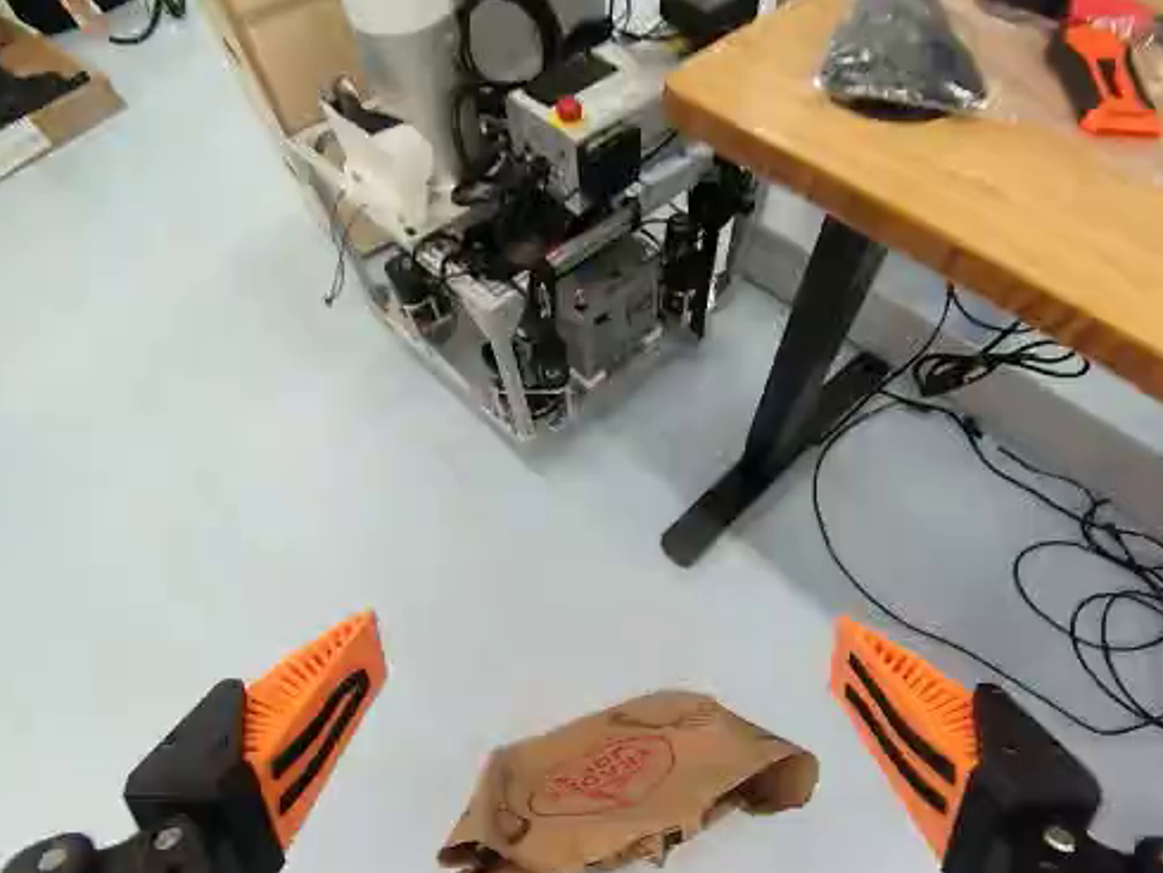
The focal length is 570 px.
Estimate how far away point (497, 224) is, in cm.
70.8
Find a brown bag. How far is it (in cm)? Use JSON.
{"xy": [623, 784], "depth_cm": 60.9}
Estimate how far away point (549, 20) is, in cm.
70.6
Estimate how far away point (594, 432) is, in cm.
106.0
